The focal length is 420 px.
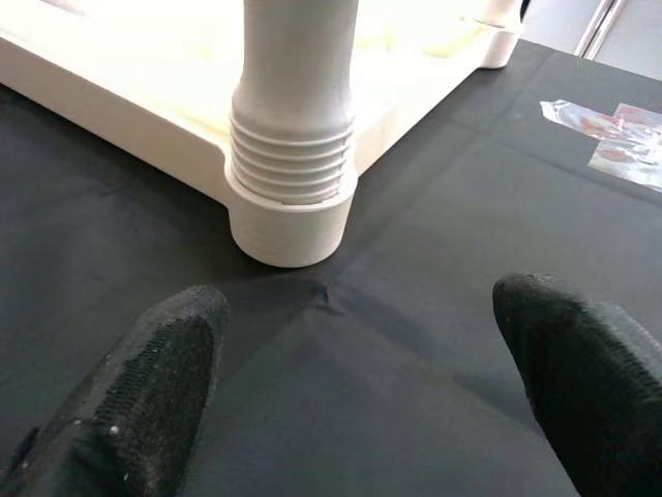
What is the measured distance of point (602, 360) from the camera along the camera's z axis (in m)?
0.067

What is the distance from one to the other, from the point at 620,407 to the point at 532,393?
2.4 centimetres

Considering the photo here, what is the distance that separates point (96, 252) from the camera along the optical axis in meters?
0.197

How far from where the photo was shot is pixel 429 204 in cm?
25.8

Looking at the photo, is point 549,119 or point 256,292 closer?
point 256,292

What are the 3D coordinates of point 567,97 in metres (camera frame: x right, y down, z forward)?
(0.230, -0.148, 0.414)

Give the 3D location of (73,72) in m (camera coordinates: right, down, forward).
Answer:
(-0.147, -0.098, 0.235)

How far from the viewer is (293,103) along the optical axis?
146 mm

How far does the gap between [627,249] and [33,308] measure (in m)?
0.307

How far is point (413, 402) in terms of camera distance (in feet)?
0.524

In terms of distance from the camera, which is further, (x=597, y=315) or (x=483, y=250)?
(x=483, y=250)

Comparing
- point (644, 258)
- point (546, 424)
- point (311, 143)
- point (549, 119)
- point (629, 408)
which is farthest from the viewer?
point (549, 119)

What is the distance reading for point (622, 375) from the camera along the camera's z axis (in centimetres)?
6.3

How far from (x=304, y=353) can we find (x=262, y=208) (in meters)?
0.061

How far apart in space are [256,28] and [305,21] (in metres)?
0.017

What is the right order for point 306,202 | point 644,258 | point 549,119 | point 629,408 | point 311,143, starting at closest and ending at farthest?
point 629,408 → point 311,143 → point 306,202 → point 644,258 → point 549,119

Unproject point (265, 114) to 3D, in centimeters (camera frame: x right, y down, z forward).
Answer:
(-2.4, -4.7, 14.9)

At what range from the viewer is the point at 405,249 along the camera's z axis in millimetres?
224

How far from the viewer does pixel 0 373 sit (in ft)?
0.492

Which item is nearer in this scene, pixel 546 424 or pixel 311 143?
pixel 546 424

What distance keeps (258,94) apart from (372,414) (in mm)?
122

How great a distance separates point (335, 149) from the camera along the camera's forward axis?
0.526ft
